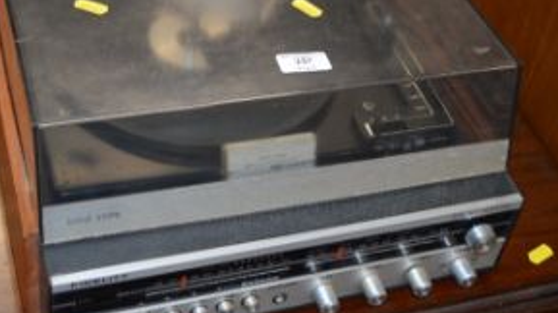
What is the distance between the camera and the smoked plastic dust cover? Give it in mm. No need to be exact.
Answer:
1081 mm
